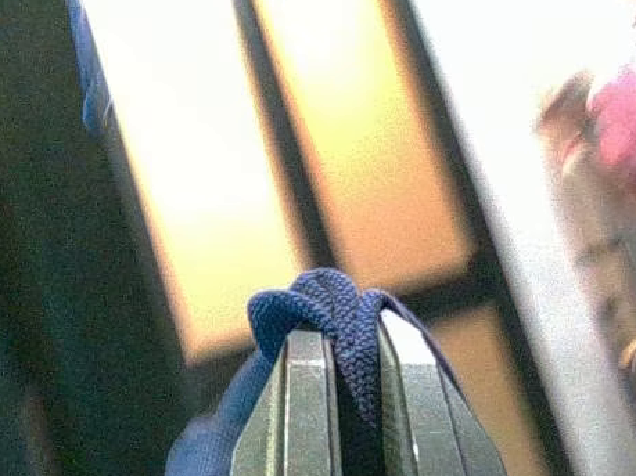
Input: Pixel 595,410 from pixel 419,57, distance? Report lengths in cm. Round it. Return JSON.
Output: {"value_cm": 69}
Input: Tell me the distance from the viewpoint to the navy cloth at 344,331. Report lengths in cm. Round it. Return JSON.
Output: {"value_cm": 9}
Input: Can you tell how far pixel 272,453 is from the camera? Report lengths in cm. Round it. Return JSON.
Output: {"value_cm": 7}
